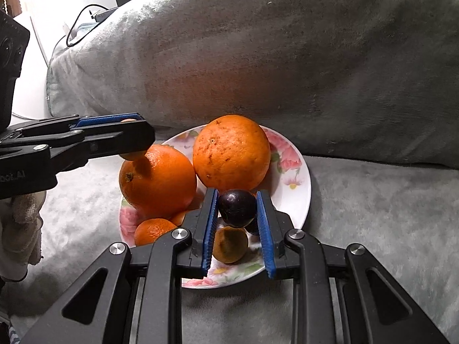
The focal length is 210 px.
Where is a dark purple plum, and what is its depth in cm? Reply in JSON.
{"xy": [237, 207], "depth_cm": 11.0}
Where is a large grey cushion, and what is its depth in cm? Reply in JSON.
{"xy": [300, 50], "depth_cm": 14.8}
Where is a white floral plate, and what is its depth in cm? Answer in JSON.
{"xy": [297, 179], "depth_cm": 16.4}
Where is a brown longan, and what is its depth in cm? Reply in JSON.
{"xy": [230, 244], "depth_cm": 12.0}
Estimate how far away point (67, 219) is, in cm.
20.2
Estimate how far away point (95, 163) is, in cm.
28.6
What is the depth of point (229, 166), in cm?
15.7
